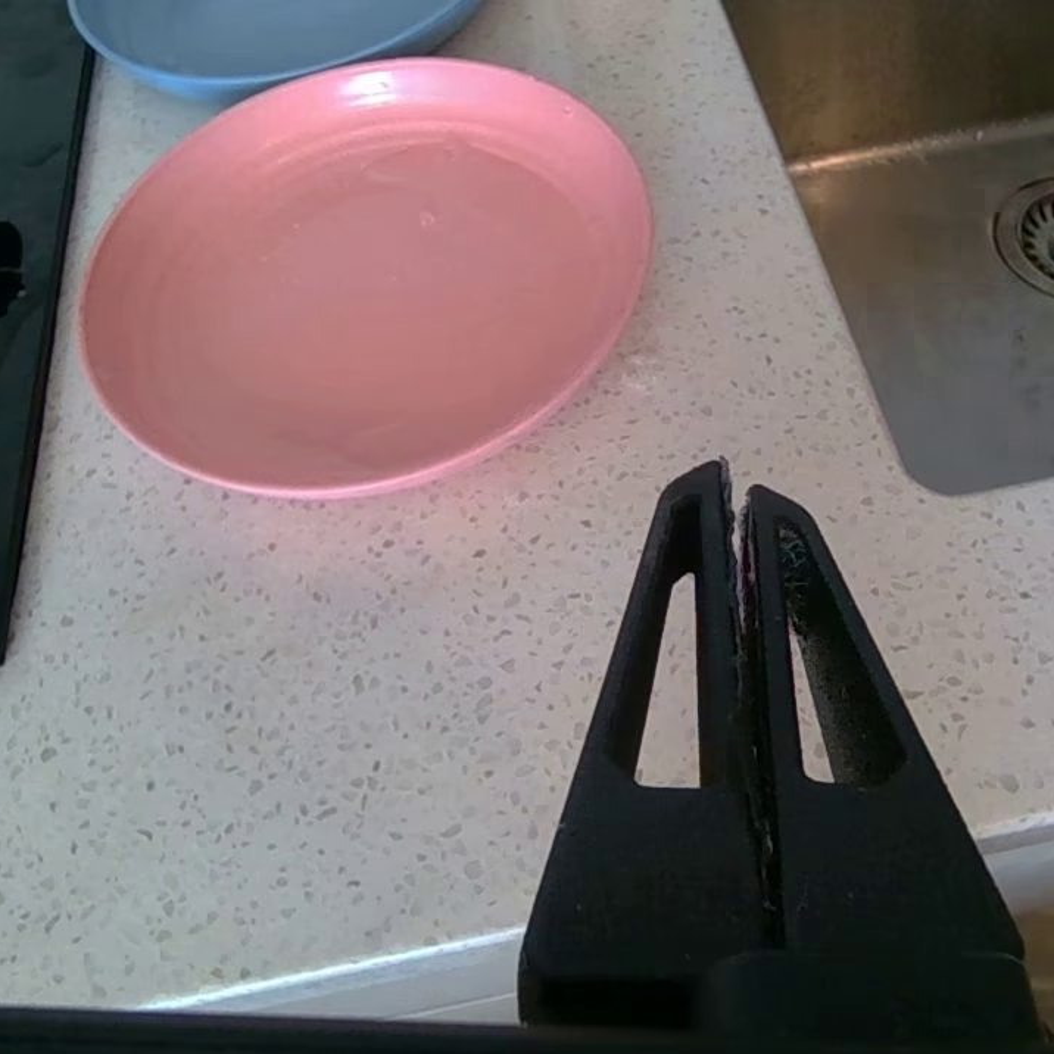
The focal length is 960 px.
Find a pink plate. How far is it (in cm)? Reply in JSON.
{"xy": [361, 273], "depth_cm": 36.4}
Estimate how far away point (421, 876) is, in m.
0.25
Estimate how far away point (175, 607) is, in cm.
29.9
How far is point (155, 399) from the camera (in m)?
0.32
